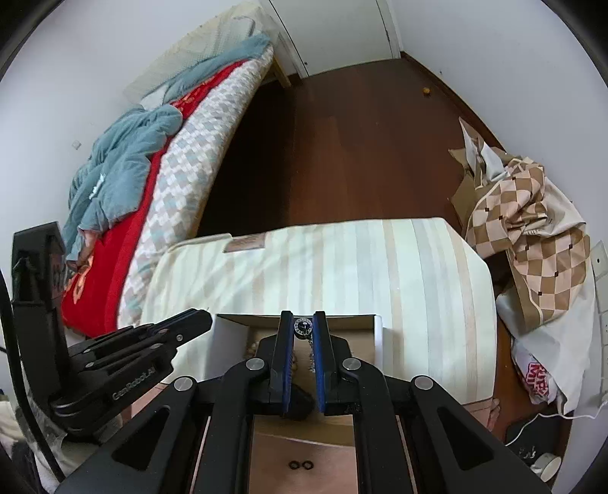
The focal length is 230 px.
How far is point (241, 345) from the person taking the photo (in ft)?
0.924

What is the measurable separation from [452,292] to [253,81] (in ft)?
4.133

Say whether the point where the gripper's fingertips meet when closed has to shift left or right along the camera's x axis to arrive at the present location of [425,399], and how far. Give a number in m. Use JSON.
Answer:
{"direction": "right", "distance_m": 0.037}

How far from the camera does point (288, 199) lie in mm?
1018

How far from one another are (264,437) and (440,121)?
1.397m

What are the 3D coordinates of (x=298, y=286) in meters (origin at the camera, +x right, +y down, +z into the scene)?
(-0.005, 0.037, 0.305)

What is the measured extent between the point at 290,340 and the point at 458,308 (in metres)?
0.214

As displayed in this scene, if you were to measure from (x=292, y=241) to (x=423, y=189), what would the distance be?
71.7cm

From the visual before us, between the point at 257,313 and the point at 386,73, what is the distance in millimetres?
1922

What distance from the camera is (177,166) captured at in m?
0.582

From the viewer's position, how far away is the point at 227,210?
3.696 feet

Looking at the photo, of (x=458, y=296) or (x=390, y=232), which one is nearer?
(x=458, y=296)

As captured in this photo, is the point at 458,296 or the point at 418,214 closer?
the point at 458,296

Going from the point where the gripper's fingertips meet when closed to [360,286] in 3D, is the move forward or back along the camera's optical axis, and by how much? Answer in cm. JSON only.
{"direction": "forward", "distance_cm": 14.6}

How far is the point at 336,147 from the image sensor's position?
1.066 meters

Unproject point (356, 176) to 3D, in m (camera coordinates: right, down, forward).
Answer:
(0.230, -0.347, 0.941)

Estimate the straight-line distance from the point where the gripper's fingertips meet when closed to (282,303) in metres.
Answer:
0.177

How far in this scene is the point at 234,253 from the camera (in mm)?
365

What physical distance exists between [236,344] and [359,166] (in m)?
0.924

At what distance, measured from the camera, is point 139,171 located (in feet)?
1.788

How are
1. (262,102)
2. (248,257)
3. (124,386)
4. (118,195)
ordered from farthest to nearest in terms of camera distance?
(262,102)
(118,195)
(248,257)
(124,386)

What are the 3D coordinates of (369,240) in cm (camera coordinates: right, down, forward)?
(8.6, -2.2, 29.4)

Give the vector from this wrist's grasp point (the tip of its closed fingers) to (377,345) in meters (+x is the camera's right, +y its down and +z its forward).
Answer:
(0.060, 0.035, 0.046)

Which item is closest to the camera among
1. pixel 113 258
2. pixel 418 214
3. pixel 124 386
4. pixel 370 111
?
pixel 124 386

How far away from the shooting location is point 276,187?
3.536ft

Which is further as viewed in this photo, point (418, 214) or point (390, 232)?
point (418, 214)

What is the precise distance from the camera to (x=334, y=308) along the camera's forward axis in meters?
0.277
